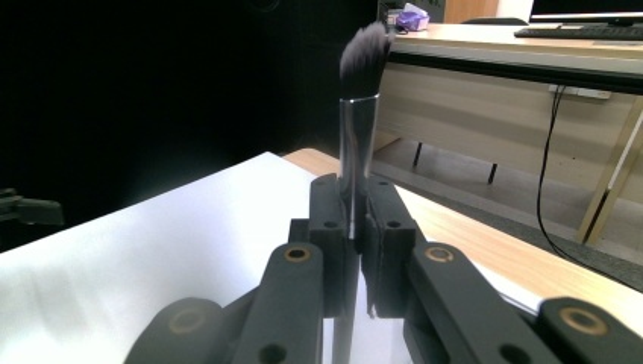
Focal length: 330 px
I'd like to know which is nearer the camera: point (266, 120) or point (437, 15).
point (266, 120)
What distance separates point (640, 141) from point (72, 191)?
175.6 centimetres
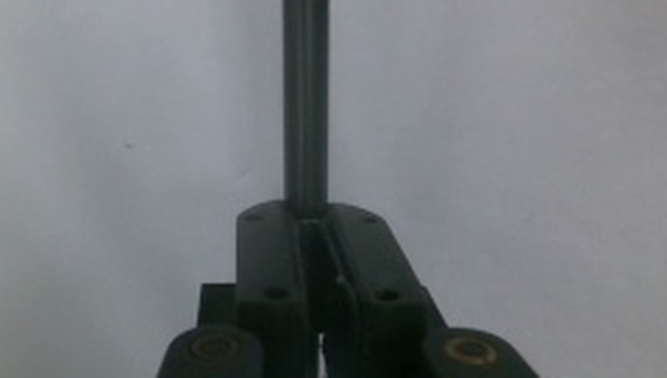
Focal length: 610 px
What distance separates point (443, 282) from point (376, 179)?
2.7 centimetres
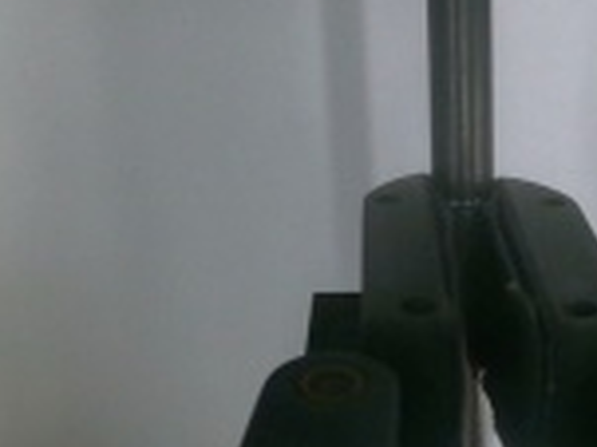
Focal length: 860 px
What distance separates point (286, 33) from point (120, 179)?
4.3 centimetres
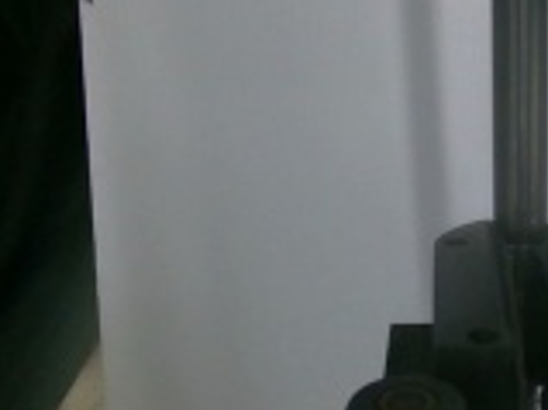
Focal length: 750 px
What distance separates point (177, 256) from point (146, 315)?
1.6 centimetres
